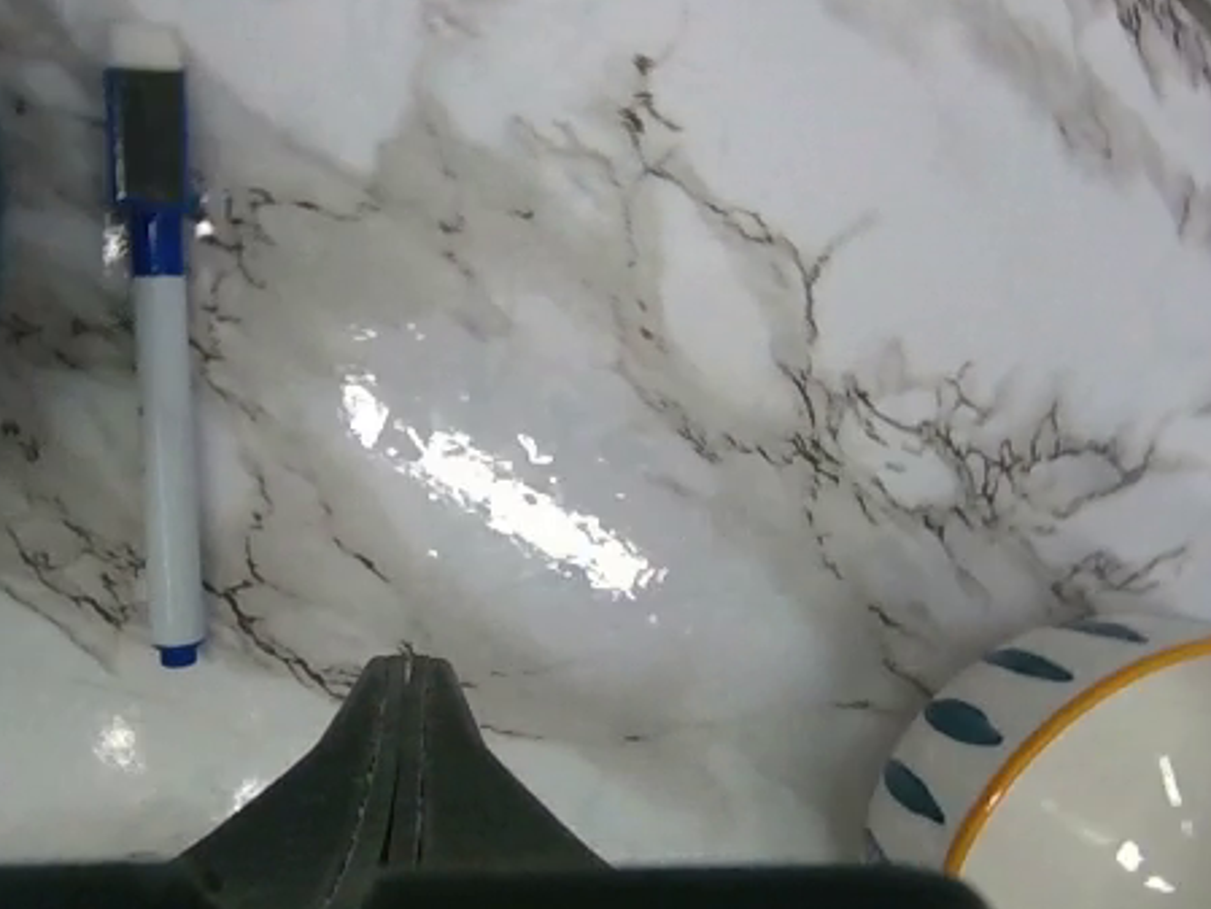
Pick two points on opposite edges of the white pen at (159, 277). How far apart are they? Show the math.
Physical size ≈ 11.0 cm
Edges: (138, 26), (193, 660)
Apparent size = √((193 − 138)² + (660 − 26)²) = 636 px
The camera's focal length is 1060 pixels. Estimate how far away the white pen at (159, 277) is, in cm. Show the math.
Depth = focal length × physical size / apparent size = 1060 × 11.0 / 636 = 18.3 cm
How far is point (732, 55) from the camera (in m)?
0.199
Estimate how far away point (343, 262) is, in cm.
19.4
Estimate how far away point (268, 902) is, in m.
0.069
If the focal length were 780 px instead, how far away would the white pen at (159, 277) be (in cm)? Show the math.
Depth = focal length × physical size / apparent size = 780 × 11.0 / 636 = 13.5 cm
